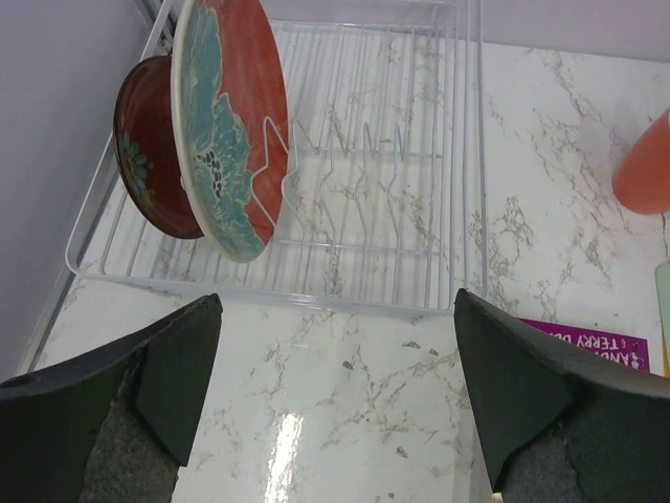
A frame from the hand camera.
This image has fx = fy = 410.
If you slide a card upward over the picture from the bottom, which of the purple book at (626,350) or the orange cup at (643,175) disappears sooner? the purple book
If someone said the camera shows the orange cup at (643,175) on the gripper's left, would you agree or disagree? disagree
